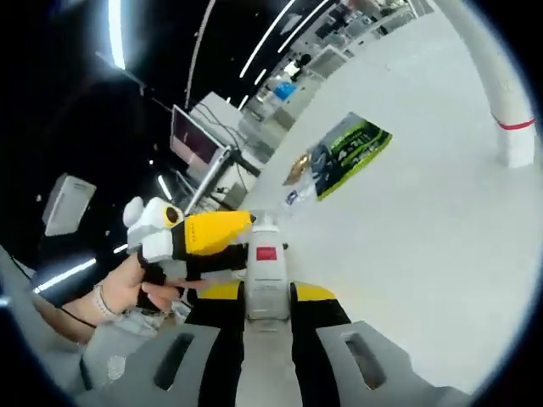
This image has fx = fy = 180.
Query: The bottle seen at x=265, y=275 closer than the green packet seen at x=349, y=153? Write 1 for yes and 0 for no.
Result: 1
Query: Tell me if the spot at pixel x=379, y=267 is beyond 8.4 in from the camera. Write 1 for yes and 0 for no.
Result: 0
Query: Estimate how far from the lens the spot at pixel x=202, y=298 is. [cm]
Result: 7.9 cm
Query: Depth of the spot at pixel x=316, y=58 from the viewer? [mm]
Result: 1318 mm
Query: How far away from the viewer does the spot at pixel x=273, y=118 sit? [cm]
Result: 322.2 cm
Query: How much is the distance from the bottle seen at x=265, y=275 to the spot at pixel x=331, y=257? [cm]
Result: 6.7 cm
